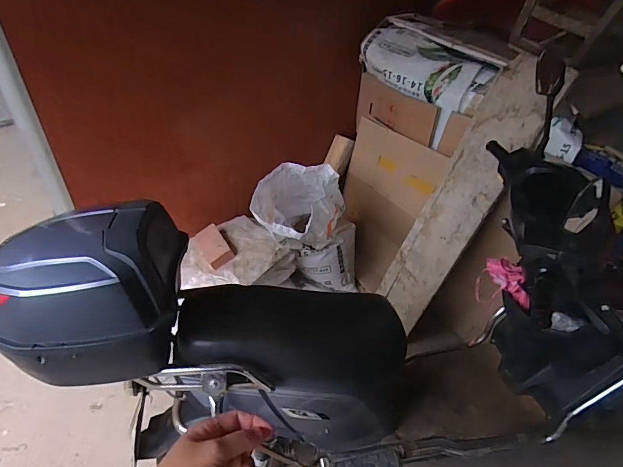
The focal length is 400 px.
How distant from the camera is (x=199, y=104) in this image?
2.091 meters

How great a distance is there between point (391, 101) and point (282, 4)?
1136 mm

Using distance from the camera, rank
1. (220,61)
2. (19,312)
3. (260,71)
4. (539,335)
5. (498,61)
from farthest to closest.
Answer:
1. (260,71)
2. (220,61)
3. (498,61)
4. (539,335)
5. (19,312)

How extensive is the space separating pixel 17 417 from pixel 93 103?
3.972 feet

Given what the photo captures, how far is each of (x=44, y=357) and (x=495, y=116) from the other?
1.504 meters

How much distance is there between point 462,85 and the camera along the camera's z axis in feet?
5.043

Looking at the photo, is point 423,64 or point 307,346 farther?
point 423,64

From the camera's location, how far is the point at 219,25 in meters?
2.133

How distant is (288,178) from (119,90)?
76.5 centimetres

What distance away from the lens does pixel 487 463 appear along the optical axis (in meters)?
1.407

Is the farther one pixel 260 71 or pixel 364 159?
pixel 260 71

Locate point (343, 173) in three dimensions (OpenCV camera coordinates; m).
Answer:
(0.174, -0.327, 2.161)

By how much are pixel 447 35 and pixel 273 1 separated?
1.198 meters

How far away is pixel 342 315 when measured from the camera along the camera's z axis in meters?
1.125

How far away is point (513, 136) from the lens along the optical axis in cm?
138.6

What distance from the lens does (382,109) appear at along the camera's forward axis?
1790 millimetres

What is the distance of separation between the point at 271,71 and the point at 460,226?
5.212 ft

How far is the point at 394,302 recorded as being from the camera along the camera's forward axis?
1.763 metres

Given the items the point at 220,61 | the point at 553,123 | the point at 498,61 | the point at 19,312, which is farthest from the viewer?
the point at 220,61

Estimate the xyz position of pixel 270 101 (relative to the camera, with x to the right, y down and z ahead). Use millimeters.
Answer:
(-260, -836, 2501)

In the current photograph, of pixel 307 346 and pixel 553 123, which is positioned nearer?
pixel 307 346

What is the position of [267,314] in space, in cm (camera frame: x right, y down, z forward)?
(-12.0, 22.3, 109.1)

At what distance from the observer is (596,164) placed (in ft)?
4.383
